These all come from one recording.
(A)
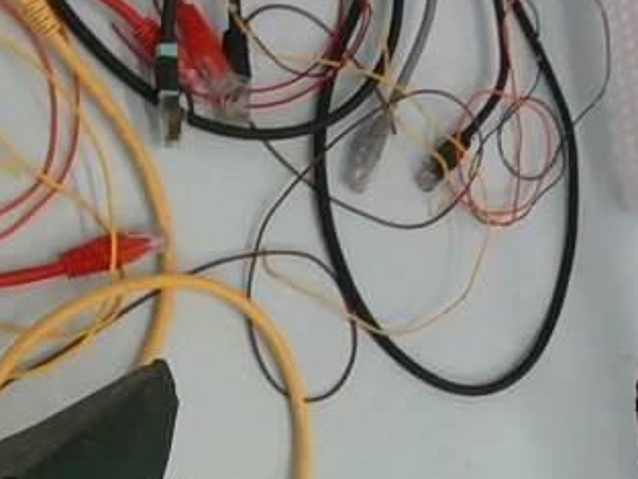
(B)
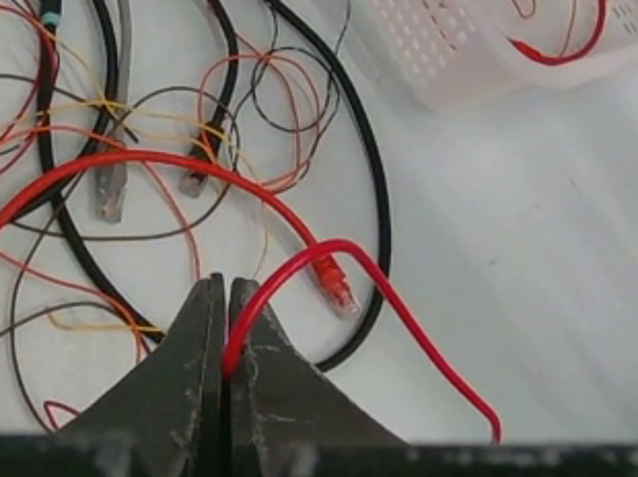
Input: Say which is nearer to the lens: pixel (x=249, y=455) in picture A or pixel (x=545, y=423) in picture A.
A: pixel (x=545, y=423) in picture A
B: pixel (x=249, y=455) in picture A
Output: B
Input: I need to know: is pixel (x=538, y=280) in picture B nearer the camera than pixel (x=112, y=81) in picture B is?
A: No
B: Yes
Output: A
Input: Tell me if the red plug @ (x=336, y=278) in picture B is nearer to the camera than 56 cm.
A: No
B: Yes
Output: B
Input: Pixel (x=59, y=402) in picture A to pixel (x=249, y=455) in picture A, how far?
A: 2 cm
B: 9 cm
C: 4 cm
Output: B
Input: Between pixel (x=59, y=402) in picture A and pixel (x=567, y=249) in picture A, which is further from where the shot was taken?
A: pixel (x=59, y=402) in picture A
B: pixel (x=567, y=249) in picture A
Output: B
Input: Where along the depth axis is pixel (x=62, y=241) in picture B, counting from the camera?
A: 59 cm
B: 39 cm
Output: B
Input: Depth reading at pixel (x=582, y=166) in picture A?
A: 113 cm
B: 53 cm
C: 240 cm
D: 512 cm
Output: B
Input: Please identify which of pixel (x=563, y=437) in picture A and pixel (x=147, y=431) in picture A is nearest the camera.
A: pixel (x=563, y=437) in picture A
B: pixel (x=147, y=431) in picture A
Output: B
